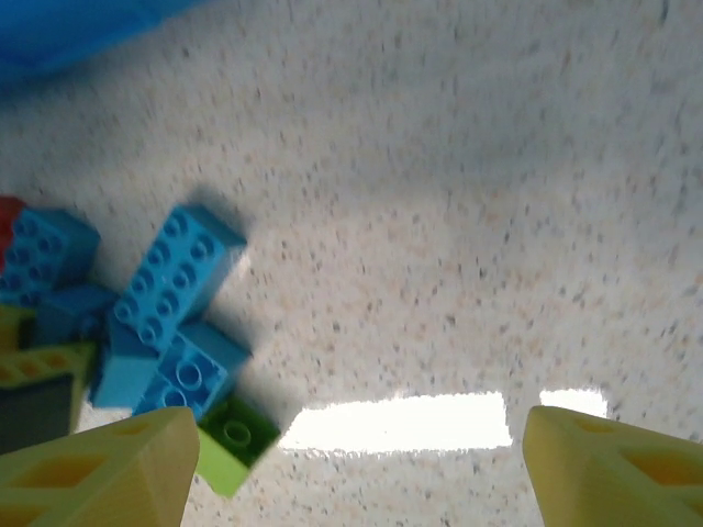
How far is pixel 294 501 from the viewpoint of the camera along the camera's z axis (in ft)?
0.692

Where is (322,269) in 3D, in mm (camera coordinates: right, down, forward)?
(-14, 1, 193)

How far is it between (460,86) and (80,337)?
201 millimetres

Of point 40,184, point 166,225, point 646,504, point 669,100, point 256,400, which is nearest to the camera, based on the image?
point 646,504

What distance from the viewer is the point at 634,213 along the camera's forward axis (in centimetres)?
15.7

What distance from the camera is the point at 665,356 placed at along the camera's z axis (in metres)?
0.159

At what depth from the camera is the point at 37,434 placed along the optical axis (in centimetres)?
16.2

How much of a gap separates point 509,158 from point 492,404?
0.100m

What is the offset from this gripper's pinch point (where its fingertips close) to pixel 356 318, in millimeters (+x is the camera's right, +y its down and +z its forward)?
(0, -12, 98)

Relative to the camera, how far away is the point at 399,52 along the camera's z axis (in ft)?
0.565

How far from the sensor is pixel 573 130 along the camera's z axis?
0.159m

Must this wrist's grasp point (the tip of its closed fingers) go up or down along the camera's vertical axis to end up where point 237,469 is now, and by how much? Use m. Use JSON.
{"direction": "down", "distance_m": 0.050}

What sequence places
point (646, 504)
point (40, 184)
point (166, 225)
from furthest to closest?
point (40, 184) → point (166, 225) → point (646, 504)

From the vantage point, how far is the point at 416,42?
170 millimetres

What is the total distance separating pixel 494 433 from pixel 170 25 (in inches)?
9.19

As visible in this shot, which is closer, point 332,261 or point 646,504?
point 646,504

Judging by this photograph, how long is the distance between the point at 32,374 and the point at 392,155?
163mm

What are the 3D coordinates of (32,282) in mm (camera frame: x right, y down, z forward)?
(-160, 7, 213)

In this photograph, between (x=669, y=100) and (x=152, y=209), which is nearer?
(x=669, y=100)

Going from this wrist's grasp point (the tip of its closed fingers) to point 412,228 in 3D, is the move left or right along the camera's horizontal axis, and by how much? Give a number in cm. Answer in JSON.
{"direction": "right", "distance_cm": 2.3}

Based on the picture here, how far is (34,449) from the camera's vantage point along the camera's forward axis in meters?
0.070

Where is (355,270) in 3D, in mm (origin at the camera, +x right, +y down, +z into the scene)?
(1, 1, 188)

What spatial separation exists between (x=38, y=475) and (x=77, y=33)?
6.94 inches

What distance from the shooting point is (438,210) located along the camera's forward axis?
0.576ft

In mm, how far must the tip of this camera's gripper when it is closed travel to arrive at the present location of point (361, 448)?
116

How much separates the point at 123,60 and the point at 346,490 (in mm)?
233

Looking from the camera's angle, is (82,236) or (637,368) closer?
(637,368)
